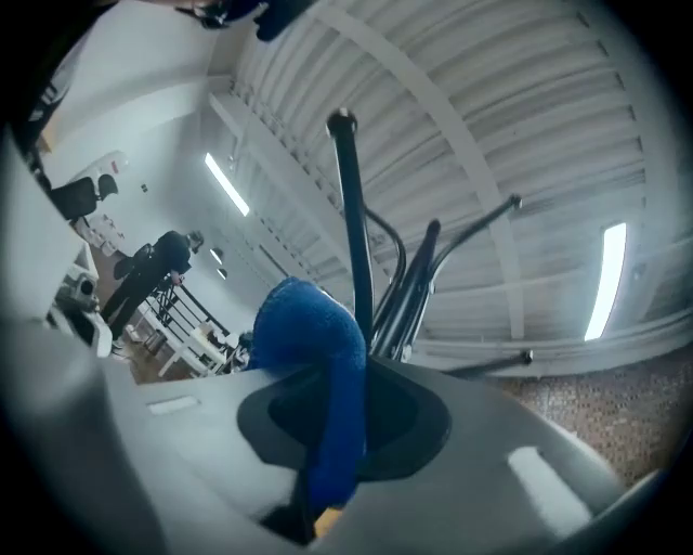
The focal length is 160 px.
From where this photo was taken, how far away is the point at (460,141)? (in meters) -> about 0.75 metres
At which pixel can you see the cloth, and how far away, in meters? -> (308,340), 0.09 metres
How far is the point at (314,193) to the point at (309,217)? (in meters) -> about 0.33 metres
